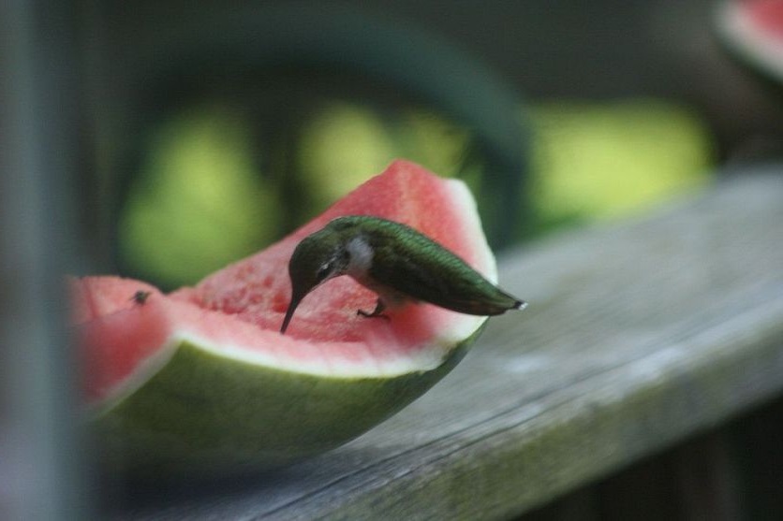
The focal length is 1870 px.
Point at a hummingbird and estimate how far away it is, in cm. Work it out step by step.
Position in the image: (391, 269)
Edge pixels: (295, 249), (525, 303)
Apparent size = sqrt((525 - 295)^2 + (303 - 249)^2) = 236 px
True size ≈ 7.2 cm
Distance from the camera = focal length * true size / apparent size = 1870 * 7.2 / 236 = 57.1 cm
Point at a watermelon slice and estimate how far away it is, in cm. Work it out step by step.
Position in the image: (256, 370)
Edge pixels: (91, 415), (492, 262)
Apparent size = sqrt((492 - 91)^2 + (415 - 262)^2) = 429 px
True size ≈ 13.3 cm
Distance from the camera = focal length * true size / apparent size = 1870 * 13.3 / 429 = 58.0 cm
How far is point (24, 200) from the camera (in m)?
0.394
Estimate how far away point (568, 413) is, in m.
0.710
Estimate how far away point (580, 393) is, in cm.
72.9
